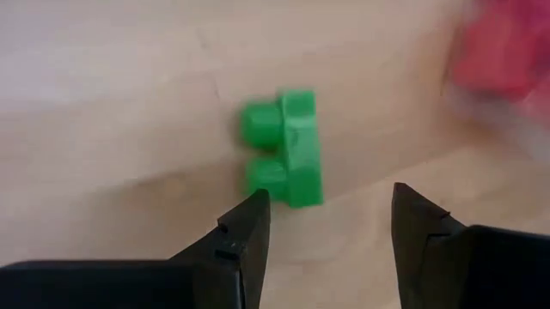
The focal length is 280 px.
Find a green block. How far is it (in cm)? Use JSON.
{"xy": [279, 120], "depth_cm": 15.8}
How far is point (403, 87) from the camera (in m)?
0.230
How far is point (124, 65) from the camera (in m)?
0.155
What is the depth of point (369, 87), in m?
0.217
